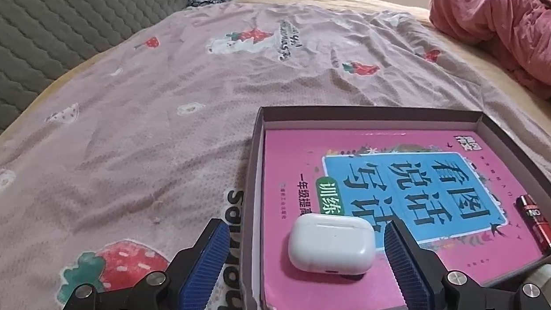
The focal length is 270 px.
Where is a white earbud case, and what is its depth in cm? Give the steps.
Location: (330, 244)
Endpoints: (288, 241), (376, 248)
Apparent span = √((376 - 288)² + (248 - 241)²) = 88 px
Physical span ≈ 5.9 cm
Depth = focal length × physical span / apparent span = 270 × 5.9 / 88 = 18.1 cm
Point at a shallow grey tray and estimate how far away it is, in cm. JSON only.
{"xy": [358, 113], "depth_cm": 31.2}
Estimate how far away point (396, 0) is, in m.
2.543
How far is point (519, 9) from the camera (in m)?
0.577
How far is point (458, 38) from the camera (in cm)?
88.0
